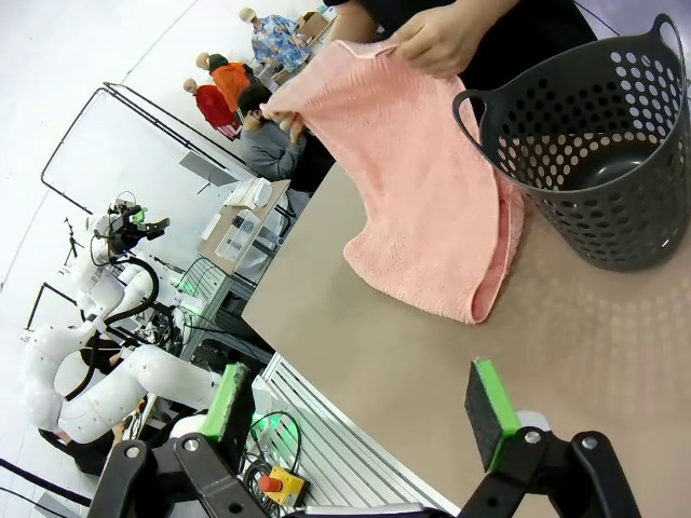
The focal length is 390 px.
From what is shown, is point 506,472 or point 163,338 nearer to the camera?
point 506,472

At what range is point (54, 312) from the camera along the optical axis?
113.91 inches

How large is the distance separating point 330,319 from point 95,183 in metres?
3.259

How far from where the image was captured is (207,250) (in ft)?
8.110

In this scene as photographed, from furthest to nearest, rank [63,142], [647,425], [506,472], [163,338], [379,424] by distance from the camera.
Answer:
[63,142]
[163,338]
[379,424]
[647,425]
[506,472]

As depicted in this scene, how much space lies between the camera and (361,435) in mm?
765

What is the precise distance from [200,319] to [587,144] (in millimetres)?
2022

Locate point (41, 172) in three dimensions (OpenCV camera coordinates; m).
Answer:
(-2.774, -0.849, 2.694)

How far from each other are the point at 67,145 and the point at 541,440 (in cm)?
391.2

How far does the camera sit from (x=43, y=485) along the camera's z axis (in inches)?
58.90

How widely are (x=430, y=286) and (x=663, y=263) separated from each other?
14.54 inches

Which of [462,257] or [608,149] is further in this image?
[462,257]

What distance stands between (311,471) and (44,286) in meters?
3.383

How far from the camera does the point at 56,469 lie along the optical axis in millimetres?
2635

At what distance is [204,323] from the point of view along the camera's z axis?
2.067 meters

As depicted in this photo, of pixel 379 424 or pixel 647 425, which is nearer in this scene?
pixel 647 425

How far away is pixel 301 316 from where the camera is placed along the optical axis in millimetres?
904

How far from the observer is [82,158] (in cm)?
288.3

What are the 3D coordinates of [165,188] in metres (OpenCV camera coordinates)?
(-1.692, -0.722, 3.326)

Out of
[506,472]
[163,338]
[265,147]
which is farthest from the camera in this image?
[265,147]

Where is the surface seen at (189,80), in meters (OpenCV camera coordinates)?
(-1.471, -1.729, 3.155)

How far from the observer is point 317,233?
1.074 m

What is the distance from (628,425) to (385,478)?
1.555ft
